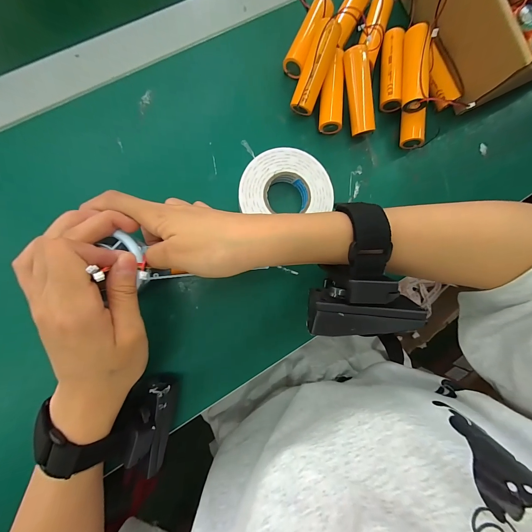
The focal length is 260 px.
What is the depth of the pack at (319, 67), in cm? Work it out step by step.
Endpoints: (334, 18), (299, 113)
Physical size ≈ 9.2 cm
Size in pixels = √((334 - 299)² + (113 - 18)²) = 101 px
Depth = focal length · physical size / size in pixels = 260 · 9.2 / 101 = 23.7 cm
